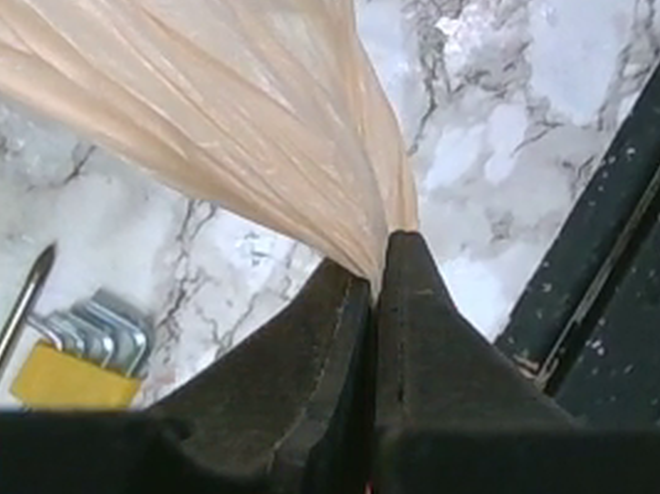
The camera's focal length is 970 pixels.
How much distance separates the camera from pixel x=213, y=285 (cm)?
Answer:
31.3 centimetres.
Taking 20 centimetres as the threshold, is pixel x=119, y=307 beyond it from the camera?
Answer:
Yes.
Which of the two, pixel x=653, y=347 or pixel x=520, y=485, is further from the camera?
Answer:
Pixel x=653, y=347.
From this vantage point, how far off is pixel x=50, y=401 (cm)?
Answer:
30.5 centimetres.
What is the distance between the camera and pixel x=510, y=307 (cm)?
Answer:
33.4 centimetres.
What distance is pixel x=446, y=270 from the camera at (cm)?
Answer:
32.7 centimetres.
